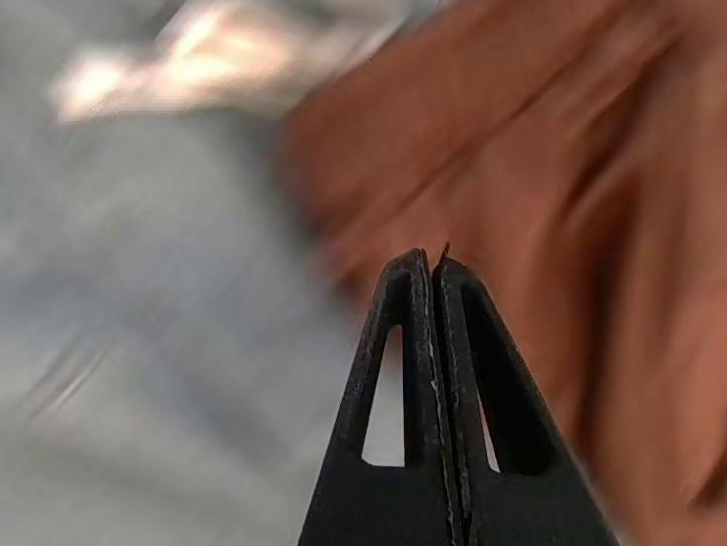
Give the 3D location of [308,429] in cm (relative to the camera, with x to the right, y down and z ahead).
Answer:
(-2.1, 6.0, 24.4)

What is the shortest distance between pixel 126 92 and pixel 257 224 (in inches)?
2.28

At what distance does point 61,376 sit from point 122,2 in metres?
0.12

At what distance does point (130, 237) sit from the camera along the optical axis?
0.663 ft

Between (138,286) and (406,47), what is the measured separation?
0.390 feet

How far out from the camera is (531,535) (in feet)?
0.24

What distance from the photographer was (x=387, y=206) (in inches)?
8.75

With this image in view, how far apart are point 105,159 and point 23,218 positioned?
0.095 ft

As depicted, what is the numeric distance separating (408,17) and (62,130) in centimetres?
12.3

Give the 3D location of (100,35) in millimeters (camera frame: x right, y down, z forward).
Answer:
(-75, -68, 186)

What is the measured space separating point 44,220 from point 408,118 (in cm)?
11.8

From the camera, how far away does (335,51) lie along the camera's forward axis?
22.2 cm

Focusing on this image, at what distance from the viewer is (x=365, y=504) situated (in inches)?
3.00

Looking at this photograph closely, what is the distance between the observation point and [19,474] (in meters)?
0.21

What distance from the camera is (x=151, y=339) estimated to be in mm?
211

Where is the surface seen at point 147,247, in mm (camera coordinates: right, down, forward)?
(-69, -8, 205)

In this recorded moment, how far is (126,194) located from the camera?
0.654ft

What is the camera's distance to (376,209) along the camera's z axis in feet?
0.73
